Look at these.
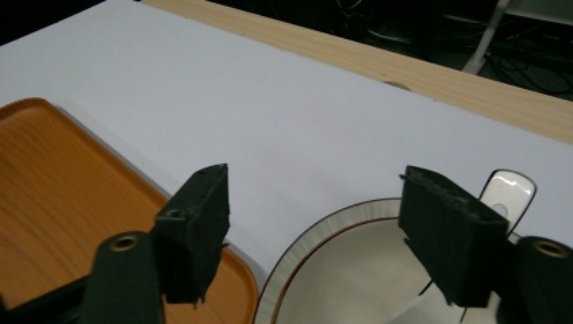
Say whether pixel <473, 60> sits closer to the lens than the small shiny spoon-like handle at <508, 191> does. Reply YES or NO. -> NO
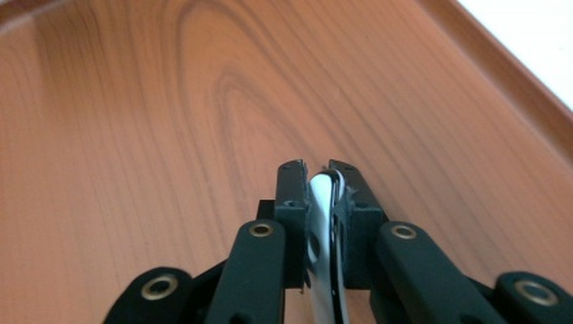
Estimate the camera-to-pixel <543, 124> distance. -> 12.5 cm
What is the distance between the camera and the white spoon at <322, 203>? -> 8.5 cm
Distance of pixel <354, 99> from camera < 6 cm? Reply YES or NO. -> NO
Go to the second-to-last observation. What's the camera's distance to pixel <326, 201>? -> 23.3 cm
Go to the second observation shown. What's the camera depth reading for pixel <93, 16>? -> 19.7 cm
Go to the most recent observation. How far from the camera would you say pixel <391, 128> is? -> 13.8 cm
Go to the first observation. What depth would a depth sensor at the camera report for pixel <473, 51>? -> 154.8 cm
